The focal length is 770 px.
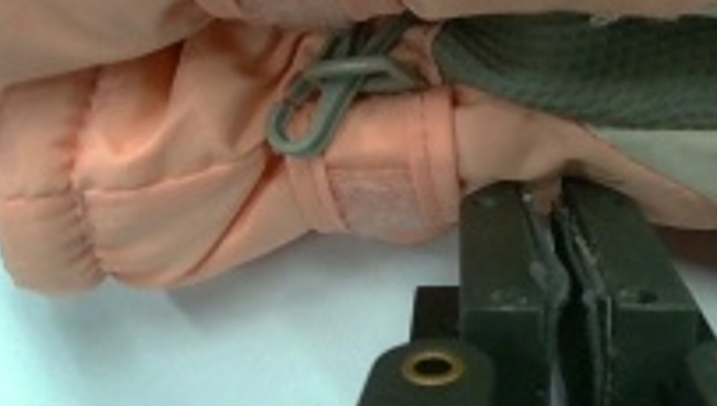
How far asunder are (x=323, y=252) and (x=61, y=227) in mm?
43

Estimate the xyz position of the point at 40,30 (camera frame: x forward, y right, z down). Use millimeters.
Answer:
(99, -38, -21)

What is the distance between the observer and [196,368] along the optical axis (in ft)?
0.450

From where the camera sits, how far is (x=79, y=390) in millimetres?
142

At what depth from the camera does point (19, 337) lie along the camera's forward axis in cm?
15.1

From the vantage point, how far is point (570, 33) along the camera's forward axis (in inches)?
3.54

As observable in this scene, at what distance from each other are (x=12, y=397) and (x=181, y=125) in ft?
0.219

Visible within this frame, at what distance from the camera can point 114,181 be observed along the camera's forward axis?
113mm

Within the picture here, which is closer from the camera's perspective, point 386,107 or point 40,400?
point 386,107

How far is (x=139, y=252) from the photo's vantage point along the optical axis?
0.401ft

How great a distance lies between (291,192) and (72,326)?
0.054 metres

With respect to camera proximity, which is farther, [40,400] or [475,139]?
[40,400]

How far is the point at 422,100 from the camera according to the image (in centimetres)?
9.8

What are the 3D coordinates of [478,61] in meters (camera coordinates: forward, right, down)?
(0.092, 0.015, -0.017)

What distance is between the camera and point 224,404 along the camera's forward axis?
132mm

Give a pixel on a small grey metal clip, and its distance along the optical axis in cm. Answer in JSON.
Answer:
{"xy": [333, 93], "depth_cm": 10.6}
